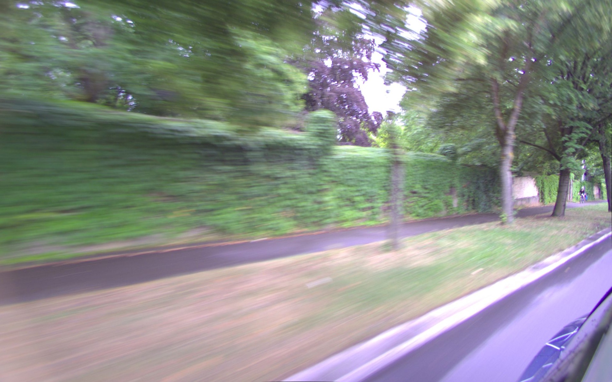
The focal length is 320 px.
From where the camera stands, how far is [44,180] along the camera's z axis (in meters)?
5.12

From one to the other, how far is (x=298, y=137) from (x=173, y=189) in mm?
3625

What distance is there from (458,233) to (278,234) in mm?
4883

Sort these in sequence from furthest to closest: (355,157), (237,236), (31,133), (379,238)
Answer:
(355,157) → (379,238) → (237,236) → (31,133)

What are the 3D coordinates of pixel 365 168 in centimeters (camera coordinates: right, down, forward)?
(213, -62, 1057)

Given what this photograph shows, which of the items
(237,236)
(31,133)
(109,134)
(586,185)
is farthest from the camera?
(586,185)

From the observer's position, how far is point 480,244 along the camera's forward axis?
23.8ft

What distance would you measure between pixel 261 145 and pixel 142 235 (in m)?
3.36

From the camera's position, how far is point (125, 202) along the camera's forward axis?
5941mm

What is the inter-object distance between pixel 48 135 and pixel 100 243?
77.5 inches

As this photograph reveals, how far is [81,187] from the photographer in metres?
5.45

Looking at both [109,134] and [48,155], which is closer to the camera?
[48,155]

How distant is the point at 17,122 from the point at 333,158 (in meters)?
7.04

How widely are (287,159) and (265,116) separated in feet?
9.81

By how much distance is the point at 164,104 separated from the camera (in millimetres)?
5649

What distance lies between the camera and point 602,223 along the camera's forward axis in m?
12.7

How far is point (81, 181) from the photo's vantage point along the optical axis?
17.9ft

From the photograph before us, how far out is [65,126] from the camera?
17.2ft

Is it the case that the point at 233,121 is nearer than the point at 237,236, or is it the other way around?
the point at 233,121

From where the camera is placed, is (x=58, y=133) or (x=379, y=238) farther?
(x=379, y=238)

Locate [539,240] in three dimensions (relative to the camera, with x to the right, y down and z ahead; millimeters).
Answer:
(5871, 1267, 7824)

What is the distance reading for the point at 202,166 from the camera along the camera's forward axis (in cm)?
701

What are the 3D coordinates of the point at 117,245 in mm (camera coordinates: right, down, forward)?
(-3469, 1047, 5937)
